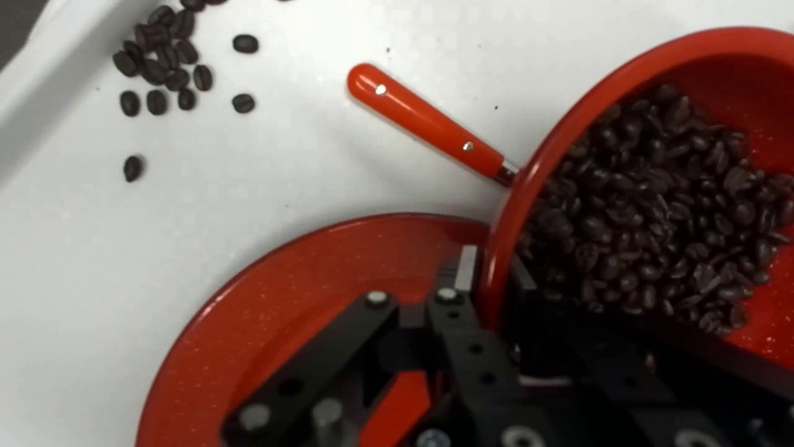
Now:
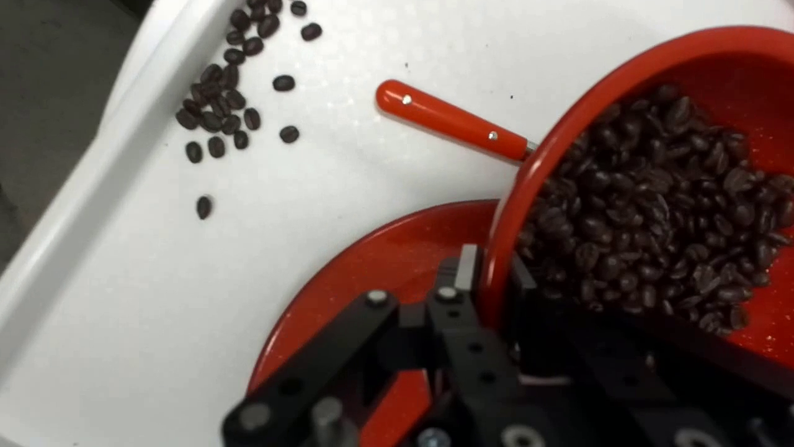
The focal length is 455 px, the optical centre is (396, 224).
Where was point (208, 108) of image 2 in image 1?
[153, 55]
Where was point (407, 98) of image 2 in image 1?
[381, 88]
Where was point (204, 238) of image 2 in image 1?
[129, 203]
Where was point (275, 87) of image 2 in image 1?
[235, 46]
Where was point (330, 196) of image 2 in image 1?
[280, 180]
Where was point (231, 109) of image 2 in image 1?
[179, 62]
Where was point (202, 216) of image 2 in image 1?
[130, 178]
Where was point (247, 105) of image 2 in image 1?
[199, 61]
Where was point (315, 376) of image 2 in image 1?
on the gripper
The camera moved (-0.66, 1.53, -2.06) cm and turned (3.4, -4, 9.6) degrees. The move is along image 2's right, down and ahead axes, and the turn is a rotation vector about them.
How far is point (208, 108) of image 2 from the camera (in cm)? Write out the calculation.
Same point in image 1: (153, 55)
Lens distortion: small
Without the rotation = (153, 55) rotated by (-3.4, 4, -9.6) degrees = (175, 128)
Disparity in x = 175 − 208 = -33 px
Pixels from centre = 175 − 396 = -221 px
Depth = (focal length × move right − pixels from centre × move ahead) / disparity = (455 × (-0.66) − (-221) × (-2.06)) / (-33) = (-300.3 − 455.26) / (-33) = -755.56 / (-33) = 22.9 cm
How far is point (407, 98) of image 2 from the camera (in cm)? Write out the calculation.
Same point in image 1: (381, 88)
Lens distortion: small
Without the rotation = (381, 88) rotated by (-3.4, 4, -9.6) degrees = (393, 119)
Disparity in y = 119 − 98 = 21 px
Pixels from centre = 119 − 224 = -105 px
Depth = (focal length × move down − pixels from centre × move ahead) / disparity = (455 × 1.53 − (-105) × (-2.06)) / 21 = (696.15 − 216.3) / 21 = 479.85 / 21 = 22.9 cm
